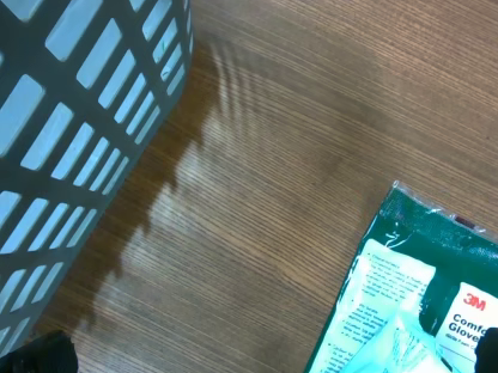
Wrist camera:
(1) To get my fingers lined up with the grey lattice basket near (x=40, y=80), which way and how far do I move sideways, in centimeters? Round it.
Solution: 7 left
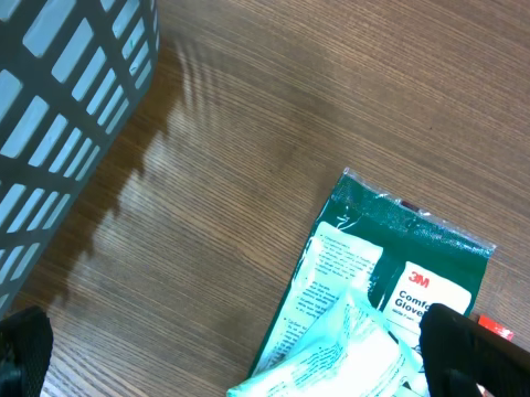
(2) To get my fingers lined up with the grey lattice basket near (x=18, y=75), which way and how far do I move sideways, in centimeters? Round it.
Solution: 7 left
